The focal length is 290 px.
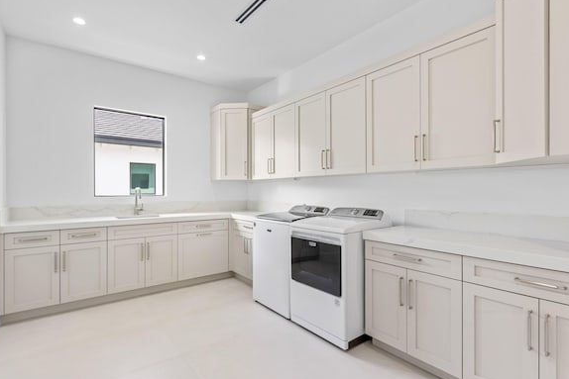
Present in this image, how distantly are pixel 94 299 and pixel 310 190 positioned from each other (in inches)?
104

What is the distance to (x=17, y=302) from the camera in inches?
108

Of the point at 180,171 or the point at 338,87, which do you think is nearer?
the point at 338,87

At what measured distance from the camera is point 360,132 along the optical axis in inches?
101

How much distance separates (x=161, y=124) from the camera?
4.13 m

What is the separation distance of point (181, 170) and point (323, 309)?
288 cm

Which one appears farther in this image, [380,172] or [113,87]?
[113,87]

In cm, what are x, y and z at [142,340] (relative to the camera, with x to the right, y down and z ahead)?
(-116, 124, 241)

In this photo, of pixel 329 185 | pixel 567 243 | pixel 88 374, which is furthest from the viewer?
pixel 329 185

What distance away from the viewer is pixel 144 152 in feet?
13.2

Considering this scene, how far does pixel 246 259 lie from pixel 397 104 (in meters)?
2.57

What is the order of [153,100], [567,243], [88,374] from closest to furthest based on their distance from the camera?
[567,243] < [88,374] < [153,100]

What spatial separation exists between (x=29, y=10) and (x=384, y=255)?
3.69 metres

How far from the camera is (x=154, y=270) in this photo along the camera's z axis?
3479mm

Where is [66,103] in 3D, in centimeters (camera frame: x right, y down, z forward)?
(-248, -98, 339)

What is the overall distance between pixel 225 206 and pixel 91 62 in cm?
248

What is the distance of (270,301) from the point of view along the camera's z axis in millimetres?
2999

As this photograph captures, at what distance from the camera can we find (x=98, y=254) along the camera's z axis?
10.3 feet

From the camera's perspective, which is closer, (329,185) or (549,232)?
(549,232)

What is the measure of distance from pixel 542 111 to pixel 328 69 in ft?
7.73

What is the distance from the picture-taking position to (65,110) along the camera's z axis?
339 cm

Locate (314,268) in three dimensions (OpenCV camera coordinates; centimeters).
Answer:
(26, 68, 249)

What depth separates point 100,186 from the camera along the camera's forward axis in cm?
369
